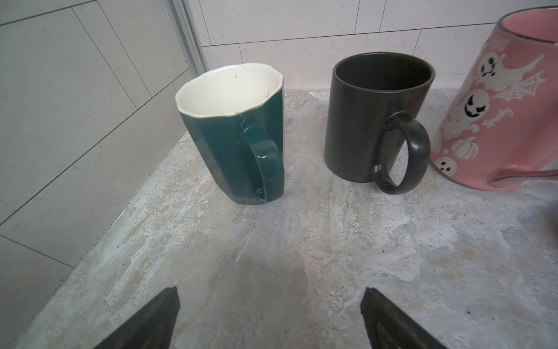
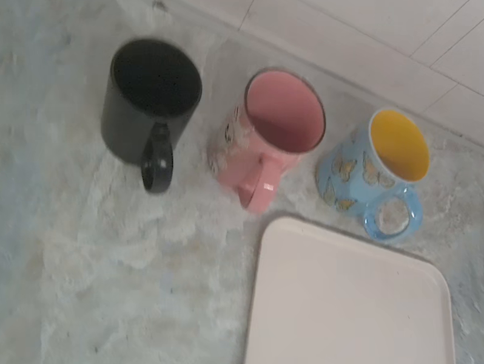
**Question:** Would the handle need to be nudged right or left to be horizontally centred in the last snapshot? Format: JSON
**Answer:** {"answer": "left"}

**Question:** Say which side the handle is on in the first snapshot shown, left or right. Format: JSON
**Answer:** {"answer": "right"}

